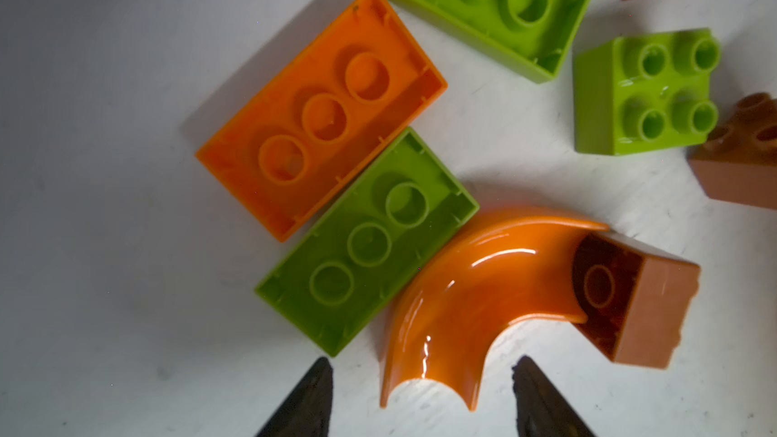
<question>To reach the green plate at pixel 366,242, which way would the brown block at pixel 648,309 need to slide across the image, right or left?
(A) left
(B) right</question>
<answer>(A)</answer>
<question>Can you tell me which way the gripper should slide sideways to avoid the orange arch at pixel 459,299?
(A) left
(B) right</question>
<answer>(A)</answer>
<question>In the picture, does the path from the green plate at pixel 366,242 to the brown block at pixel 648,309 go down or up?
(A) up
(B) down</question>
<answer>(B)</answer>
